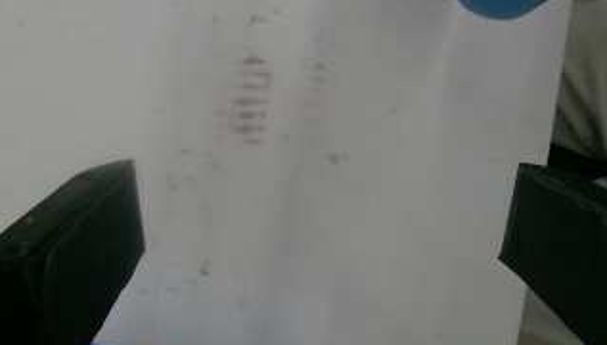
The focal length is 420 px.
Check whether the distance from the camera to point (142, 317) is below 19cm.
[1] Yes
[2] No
2
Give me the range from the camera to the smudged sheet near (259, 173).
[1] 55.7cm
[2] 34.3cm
2
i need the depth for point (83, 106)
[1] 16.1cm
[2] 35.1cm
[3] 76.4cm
2
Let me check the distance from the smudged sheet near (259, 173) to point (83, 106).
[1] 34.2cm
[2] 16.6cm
2
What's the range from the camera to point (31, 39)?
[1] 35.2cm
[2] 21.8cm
1
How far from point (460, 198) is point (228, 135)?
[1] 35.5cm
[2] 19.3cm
2
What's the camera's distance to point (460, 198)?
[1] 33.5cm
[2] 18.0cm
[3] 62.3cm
1
